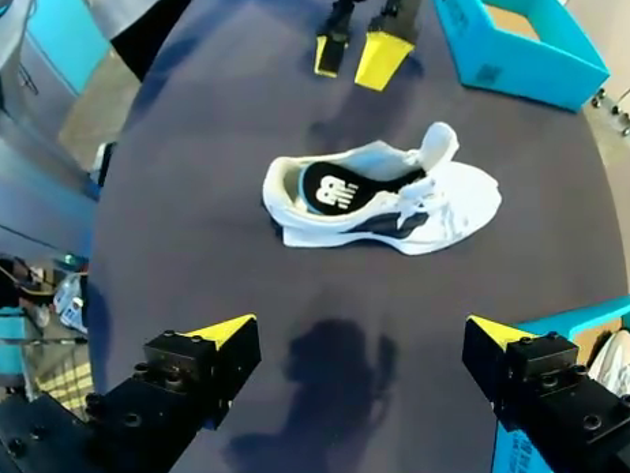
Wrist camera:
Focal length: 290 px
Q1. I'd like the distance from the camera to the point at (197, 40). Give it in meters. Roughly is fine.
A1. 0.49 meters

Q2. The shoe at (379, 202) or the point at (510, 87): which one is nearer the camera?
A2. The shoe at (379, 202)

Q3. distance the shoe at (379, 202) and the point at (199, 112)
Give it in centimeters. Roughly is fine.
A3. 36 centimeters

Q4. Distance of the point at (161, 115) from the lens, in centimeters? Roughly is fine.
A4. 44 centimeters

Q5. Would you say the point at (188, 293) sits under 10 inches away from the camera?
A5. No

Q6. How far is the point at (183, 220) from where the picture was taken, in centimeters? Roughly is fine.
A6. 39 centimeters

